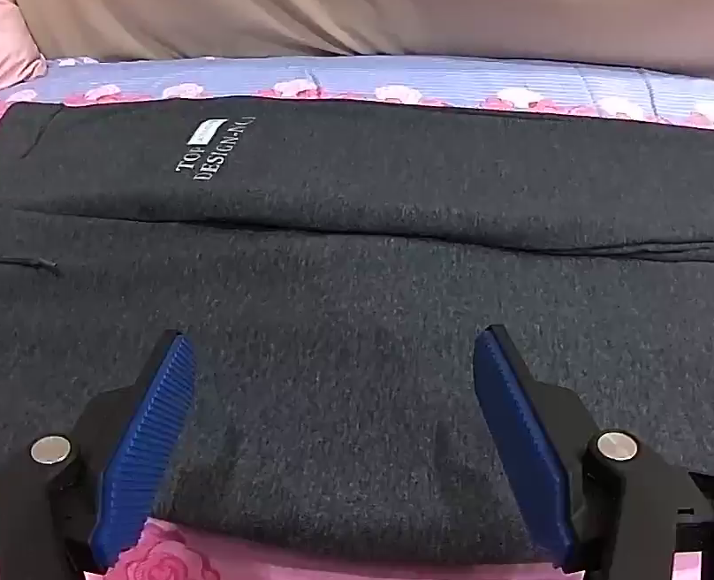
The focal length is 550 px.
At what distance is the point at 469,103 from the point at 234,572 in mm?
388

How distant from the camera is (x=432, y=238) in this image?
10.86 inches

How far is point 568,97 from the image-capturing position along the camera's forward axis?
42.9cm

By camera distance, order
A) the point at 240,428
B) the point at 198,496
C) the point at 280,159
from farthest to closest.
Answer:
the point at 280,159
the point at 240,428
the point at 198,496

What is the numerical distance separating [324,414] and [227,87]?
0.367 m

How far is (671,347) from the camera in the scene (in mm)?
212

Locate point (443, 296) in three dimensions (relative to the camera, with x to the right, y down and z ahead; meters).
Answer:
(0.038, 0.003, 0.242)

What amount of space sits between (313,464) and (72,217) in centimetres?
20.6

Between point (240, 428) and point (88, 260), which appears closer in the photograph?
point (240, 428)

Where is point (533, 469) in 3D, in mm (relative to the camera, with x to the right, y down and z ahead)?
(29, 31, 84)

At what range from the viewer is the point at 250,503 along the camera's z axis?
0.539 ft

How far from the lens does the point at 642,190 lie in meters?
0.312

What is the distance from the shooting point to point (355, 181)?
12.40 inches

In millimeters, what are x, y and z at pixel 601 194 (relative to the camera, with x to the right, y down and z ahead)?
(151, -54, 309)

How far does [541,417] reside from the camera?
8.8cm

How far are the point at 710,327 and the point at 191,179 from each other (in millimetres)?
301

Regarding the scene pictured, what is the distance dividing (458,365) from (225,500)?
101mm

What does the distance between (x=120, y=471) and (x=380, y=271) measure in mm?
190

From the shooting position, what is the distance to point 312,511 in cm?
16.3

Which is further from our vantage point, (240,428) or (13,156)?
(13,156)

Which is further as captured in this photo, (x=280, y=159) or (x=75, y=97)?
(x=75, y=97)

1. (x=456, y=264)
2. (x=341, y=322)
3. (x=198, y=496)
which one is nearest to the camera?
(x=198, y=496)

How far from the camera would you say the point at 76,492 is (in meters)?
0.070
